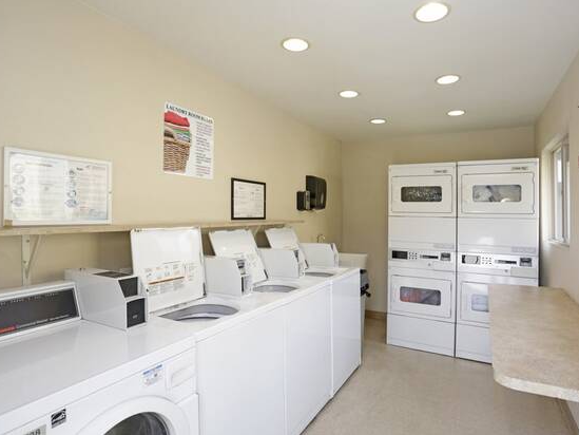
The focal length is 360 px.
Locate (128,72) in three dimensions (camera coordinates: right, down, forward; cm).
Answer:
(-89, -80, 198)

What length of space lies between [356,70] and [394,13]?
711 mm

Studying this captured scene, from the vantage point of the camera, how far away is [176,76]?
228cm

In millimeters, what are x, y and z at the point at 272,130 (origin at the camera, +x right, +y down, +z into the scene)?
(-155, -816, 3344)

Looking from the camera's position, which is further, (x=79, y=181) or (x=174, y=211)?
(x=174, y=211)

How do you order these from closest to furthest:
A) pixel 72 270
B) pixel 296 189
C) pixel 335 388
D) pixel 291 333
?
pixel 72 270 → pixel 291 333 → pixel 335 388 → pixel 296 189

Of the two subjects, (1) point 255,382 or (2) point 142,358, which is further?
(1) point 255,382

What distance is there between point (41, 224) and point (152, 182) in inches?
25.7

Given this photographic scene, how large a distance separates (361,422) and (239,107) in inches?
98.7

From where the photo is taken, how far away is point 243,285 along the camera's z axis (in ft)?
6.89

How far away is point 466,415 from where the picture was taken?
2.54m

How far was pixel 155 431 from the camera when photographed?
1359mm

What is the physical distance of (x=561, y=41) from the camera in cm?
205

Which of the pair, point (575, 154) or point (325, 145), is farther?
point (325, 145)

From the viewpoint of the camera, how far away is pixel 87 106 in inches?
70.5

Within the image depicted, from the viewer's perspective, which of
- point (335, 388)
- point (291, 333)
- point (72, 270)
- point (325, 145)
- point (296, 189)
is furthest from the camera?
point (325, 145)

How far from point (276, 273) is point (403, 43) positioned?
1.79 metres

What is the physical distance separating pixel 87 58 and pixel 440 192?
3227 mm

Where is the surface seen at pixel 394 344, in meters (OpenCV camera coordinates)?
(1.15, 1.39, 3.87)

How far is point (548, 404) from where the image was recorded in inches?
105

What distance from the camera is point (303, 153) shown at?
12.8 feet

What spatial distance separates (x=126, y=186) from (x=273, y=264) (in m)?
1.23

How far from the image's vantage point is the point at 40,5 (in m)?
1.60
